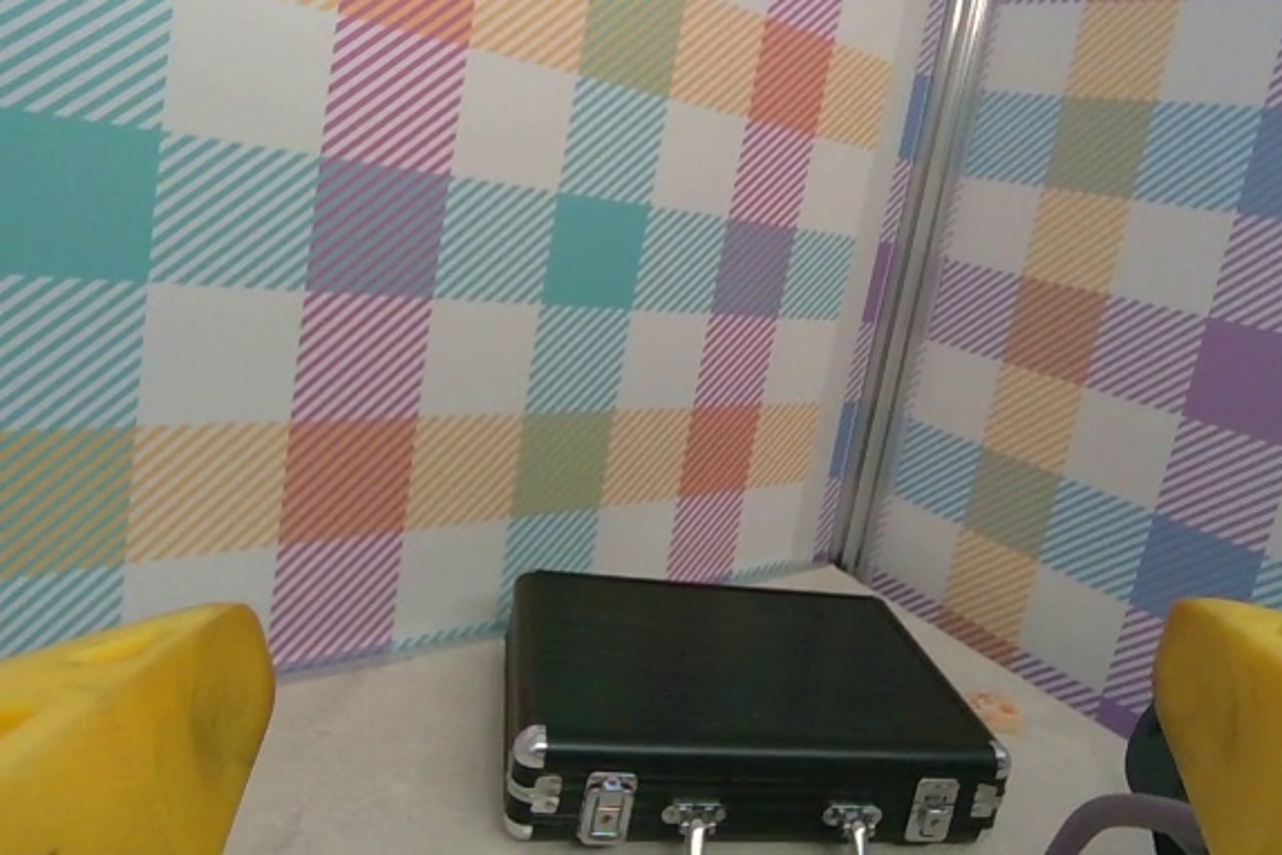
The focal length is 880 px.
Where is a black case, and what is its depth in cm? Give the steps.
Location: (784, 708)
Opposite edges: (507, 706), (977, 716)
Apparent size = √((977 - 507)² + (716 - 706)²) = 470 px
Real size ≈ 29.7 cm
Depth = focal length · real size / apparent size = 880 · 29.7 / 470 = 55.6 cm
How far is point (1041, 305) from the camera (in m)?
0.854
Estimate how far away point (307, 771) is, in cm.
49.9
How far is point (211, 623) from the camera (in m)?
0.085
